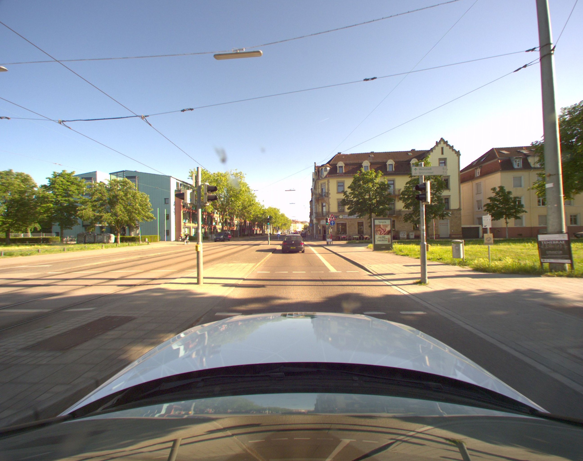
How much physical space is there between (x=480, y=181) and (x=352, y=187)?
108 ft

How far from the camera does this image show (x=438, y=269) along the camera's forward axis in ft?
26.5

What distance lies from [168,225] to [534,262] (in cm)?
5035

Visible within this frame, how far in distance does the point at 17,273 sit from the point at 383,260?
16149mm

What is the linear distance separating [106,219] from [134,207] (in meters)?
3.34

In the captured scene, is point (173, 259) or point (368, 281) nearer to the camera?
point (368, 281)

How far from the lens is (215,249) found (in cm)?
2013

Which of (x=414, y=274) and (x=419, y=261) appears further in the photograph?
(x=419, y=261)

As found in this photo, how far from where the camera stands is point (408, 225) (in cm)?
3858

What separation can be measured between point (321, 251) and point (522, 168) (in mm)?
42346

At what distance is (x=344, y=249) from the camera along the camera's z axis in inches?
735

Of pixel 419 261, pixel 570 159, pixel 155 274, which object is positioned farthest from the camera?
pixel 570 159

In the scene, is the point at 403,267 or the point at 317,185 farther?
the point at 317,185

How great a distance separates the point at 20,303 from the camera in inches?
198

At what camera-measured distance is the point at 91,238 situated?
102 ft

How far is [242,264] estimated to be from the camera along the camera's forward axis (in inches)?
390

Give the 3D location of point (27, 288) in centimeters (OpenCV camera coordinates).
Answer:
(-789, 173, 642)

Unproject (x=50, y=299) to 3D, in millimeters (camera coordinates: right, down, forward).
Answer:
(-6098, 1713, 5419)

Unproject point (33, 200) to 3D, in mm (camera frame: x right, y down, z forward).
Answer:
(-39801, -4348, 33116)

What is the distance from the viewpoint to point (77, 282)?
7.13 m

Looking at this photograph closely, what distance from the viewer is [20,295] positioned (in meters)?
5.72

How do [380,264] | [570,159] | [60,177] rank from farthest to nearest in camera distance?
[60,177], [570,159], [380,264]

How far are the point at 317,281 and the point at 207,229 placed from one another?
55683 millimetres
